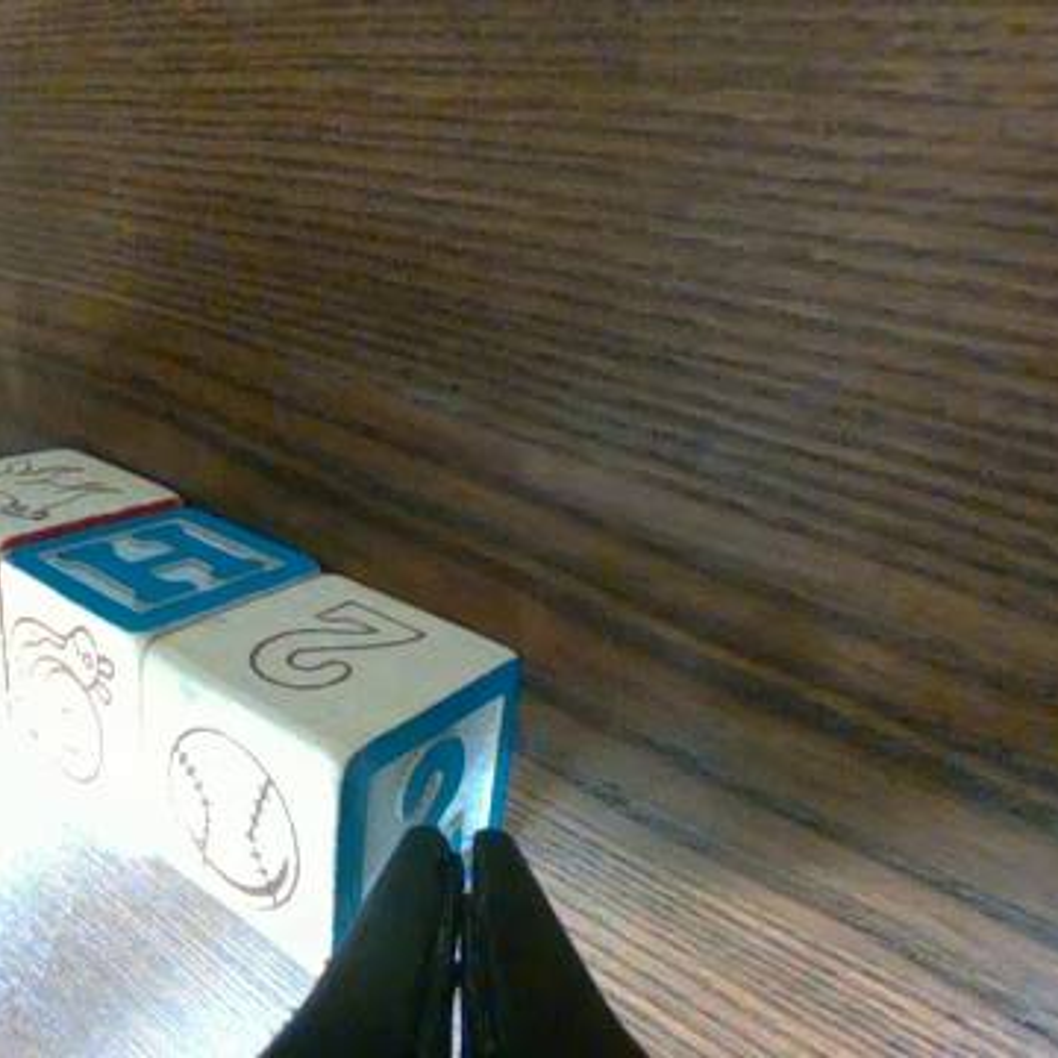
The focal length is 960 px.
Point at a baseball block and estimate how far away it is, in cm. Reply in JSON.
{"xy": [327, 700], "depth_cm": 9.6}
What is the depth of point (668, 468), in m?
0.09
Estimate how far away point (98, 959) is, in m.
0.20
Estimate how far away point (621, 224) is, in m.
0.09
